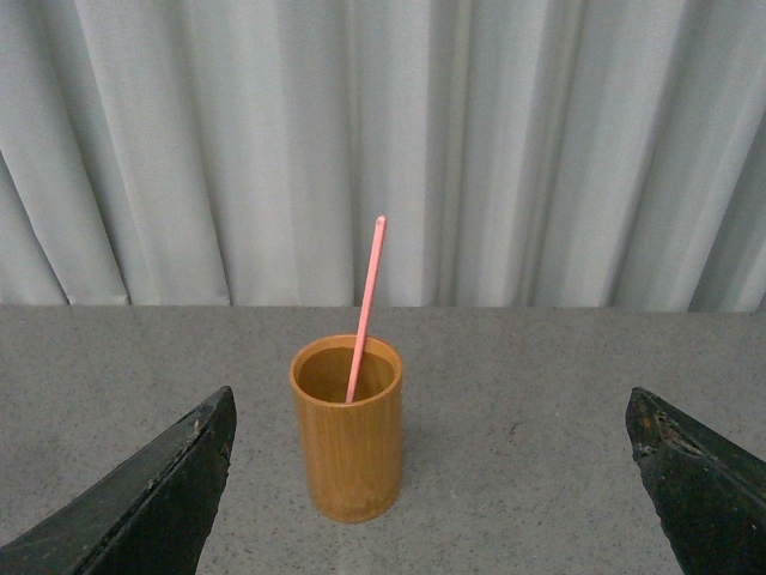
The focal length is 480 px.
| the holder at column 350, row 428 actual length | 147 millimetres |
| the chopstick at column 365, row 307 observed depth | 369 millimetres |
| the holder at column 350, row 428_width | 76 millimetres |
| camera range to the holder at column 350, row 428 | 324 millimetres |
